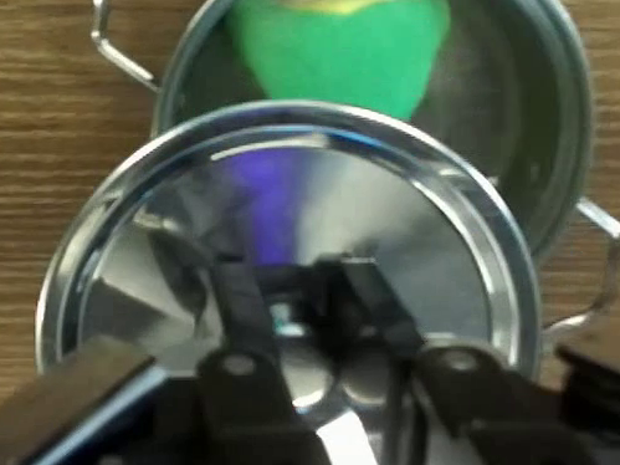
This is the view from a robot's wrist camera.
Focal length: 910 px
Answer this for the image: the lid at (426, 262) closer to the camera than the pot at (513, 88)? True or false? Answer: true
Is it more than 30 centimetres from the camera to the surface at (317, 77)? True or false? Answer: false
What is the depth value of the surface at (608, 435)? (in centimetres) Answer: 12 centimetres or so.
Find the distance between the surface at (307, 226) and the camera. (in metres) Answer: I'd estimate 0.18 metres.
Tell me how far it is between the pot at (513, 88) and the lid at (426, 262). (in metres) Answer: It's about 0.06 metres.
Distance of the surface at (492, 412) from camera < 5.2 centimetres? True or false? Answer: false
